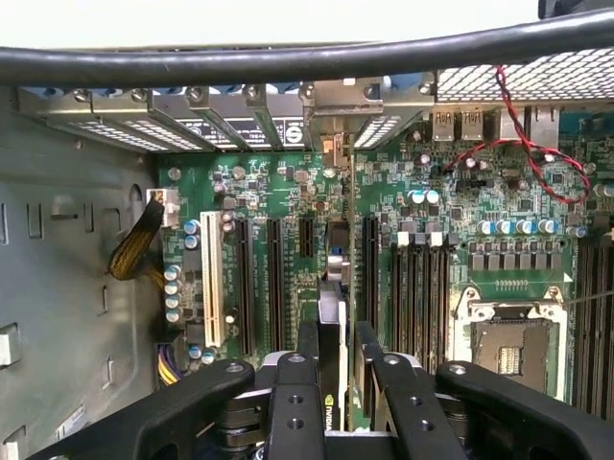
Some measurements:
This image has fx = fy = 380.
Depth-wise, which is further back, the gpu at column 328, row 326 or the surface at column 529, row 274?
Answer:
It's the surface at column 529, row 274.
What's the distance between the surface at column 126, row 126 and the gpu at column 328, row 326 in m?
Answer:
About 0.116 meters.
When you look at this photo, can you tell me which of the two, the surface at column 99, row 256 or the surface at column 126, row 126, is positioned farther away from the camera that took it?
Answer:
That's the surface at column 99, row 256.
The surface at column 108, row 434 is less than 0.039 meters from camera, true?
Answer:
No.
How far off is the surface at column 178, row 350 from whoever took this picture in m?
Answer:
0.240 meters from the camera.
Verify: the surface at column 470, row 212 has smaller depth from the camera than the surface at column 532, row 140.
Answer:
No.
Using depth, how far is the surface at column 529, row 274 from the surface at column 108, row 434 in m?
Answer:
Best guess: 0.256 meters.
